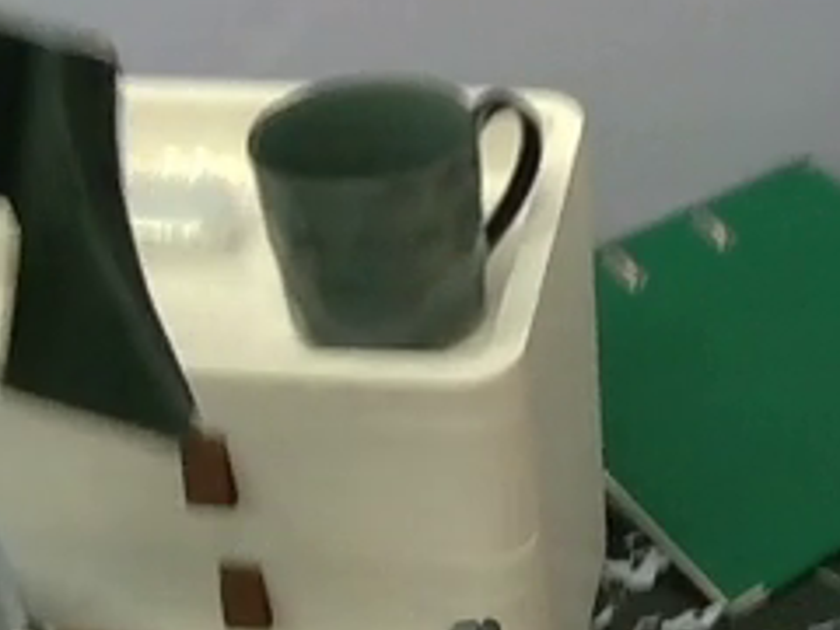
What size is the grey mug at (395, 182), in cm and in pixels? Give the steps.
Actual size ~ 11.0 cm
Opposite edges: (395, 78), (395, 348)
Size in pixels = 348 - 78 = 270 px
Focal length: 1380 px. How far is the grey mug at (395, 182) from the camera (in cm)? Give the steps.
Distance from the camera = focal length * actual size / size in pixels = 1380 * 11.0 / 270 = 56.2 cm
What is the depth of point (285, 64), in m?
0.810
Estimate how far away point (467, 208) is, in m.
0.539
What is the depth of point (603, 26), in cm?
89.7
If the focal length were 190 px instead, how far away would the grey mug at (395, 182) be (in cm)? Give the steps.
Distance from the camera = focal length * actual size / size in pixels = 190 * 11.0 / 270 = 7.7 cm
